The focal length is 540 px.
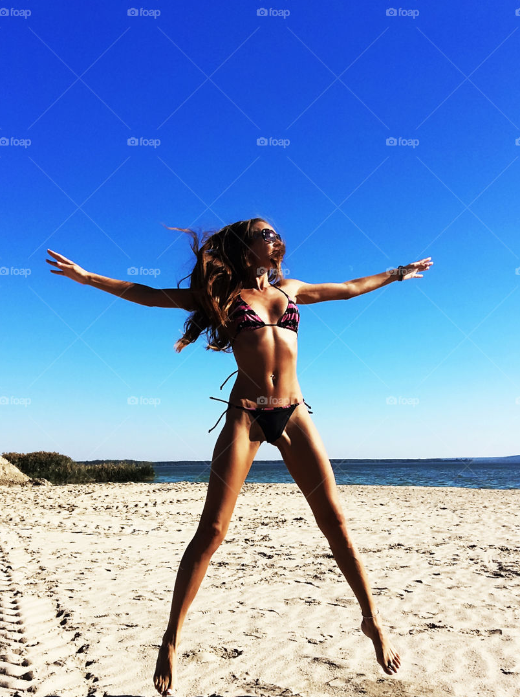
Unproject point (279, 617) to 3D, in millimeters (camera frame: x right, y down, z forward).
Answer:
(154, 2167, 4290)

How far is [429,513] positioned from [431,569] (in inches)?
236

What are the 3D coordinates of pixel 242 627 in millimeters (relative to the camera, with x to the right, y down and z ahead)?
(-135, 2105, 4010)

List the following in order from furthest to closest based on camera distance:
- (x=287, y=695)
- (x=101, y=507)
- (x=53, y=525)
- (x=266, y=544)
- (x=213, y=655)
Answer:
(x=101, y=507)
(x=53, y=525)
(x=266, y=544)
(x=213, y=655)
(x=287, y=695)

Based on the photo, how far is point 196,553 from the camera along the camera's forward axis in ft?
9.31

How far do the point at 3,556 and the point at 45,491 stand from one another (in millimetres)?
10516

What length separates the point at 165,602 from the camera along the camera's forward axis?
470 cm

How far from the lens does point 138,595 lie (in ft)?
16.2

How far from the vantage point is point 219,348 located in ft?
10.7

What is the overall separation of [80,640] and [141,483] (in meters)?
17.5

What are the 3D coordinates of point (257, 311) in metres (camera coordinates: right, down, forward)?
(-0.02, -0.22, 3.19)

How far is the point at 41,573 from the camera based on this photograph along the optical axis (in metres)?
5.87

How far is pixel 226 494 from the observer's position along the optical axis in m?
2.85

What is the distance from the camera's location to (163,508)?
41.9 feet

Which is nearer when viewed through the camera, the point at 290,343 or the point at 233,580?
the point at 290,343

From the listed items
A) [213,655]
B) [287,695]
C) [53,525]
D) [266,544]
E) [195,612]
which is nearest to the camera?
[287,695]

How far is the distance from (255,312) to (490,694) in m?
2.49

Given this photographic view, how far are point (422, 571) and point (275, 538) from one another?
2.74 m

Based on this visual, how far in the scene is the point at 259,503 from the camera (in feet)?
44.7

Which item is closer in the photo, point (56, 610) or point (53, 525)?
point (56, 610)

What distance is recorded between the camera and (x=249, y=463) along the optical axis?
9.79 ft

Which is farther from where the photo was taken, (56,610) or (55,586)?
(55,586)

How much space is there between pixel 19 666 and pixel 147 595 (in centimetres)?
181
